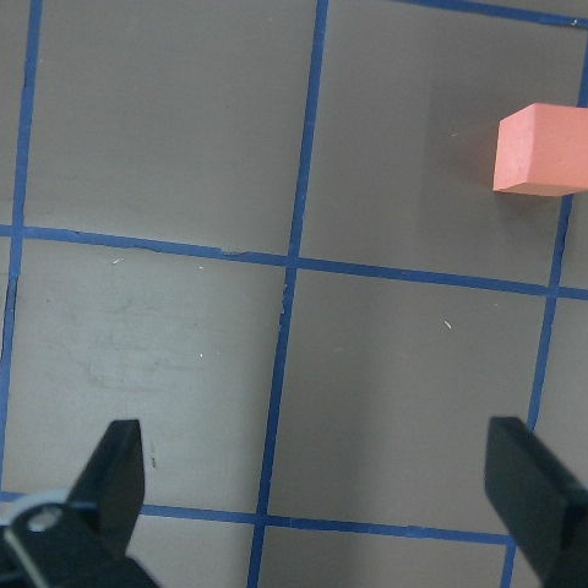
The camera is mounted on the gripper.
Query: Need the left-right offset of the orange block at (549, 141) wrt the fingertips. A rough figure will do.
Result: 8 in right, approximately.
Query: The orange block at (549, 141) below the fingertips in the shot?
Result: No.
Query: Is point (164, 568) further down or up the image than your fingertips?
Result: Point (164, 568) is further down in the image.
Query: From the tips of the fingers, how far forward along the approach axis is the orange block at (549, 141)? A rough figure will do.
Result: Around 13 in forward.
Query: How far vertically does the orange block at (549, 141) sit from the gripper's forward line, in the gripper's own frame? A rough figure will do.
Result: It's 4 in up.
